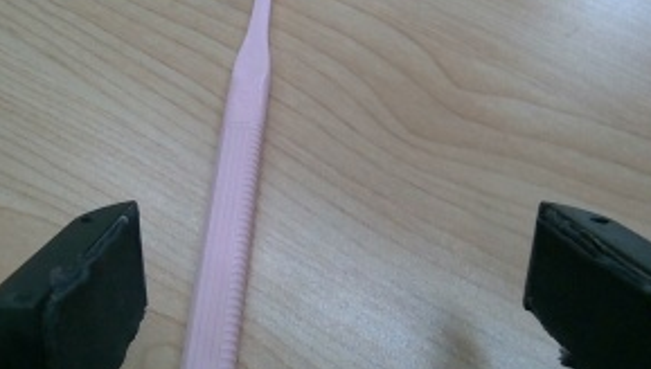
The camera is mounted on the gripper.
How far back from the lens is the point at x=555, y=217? It's 8.9 cm away.
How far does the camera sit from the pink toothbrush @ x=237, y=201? I'd say 13.3 cm.
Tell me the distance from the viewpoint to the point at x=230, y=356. That's 11.5 cm.
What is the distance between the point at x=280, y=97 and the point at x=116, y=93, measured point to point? Roughly 5.4 cm in a straight line.
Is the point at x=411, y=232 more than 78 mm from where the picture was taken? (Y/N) Y
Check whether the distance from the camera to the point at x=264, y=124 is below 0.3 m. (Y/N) Y
